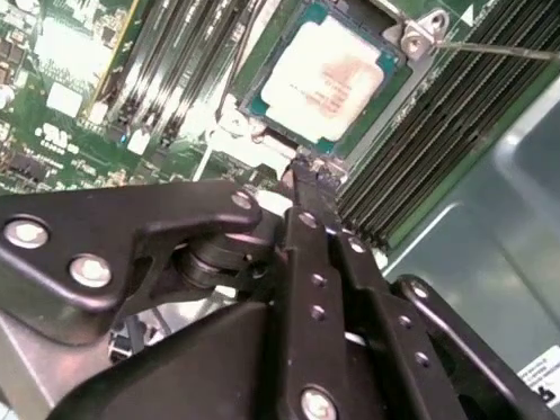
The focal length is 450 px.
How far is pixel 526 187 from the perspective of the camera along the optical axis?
197mm

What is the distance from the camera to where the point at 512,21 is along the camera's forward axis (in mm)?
191

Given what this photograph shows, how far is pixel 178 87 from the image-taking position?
0.199 metres

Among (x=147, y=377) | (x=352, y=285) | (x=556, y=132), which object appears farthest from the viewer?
(x=556, y=132)

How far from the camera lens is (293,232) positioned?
111mm

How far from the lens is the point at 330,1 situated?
0.183m

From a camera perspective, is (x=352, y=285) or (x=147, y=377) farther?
(x=352, y=285)

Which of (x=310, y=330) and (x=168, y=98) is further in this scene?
(x=168, y=98)

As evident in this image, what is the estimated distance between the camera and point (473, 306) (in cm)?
19.0

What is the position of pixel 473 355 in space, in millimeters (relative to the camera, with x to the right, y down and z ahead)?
(44, 33, 102)

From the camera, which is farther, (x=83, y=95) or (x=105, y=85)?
(x=83, y=95)

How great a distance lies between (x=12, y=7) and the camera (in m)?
0.181

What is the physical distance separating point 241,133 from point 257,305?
132mm

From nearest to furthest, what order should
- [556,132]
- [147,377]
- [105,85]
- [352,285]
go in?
[147,377], [352,285], [105,85], [556,132]

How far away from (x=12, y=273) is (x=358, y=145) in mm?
179

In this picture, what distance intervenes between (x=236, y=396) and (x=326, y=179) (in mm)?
110

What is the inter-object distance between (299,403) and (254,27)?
0.541 feet

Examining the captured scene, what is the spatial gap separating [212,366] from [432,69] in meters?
0.178

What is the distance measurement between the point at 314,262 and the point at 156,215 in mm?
36

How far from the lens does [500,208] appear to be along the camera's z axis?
203mm

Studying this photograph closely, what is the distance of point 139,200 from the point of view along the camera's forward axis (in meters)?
0.092

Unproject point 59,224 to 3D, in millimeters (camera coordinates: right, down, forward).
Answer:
(-37, 2, 74)

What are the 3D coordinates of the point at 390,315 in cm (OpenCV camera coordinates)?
(2.3, 2.2, 9.4)
